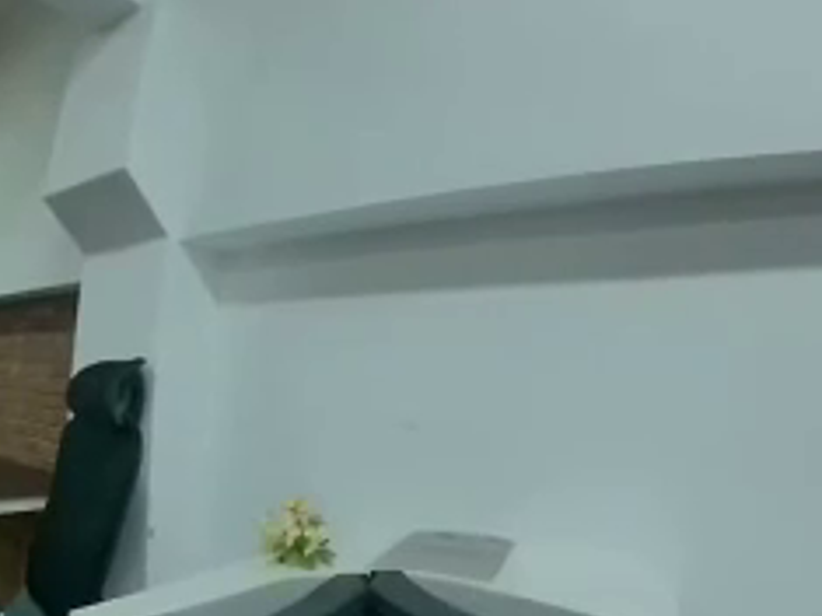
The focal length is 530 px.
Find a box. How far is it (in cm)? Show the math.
Pixel: (449, 554)
Edge pixels: (391, 549), (506, 561)
Size in the image = sqrt((506 - 391)^2 + (561 - 549)^2) = 116 px
True size ≈ 19.0 cm
Depth = focal length * true size / size in the image = 530 * 19.0 / 116 = 86.8 cm
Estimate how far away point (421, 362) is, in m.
1.099
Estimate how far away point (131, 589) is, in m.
1.156
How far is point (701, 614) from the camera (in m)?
0.765
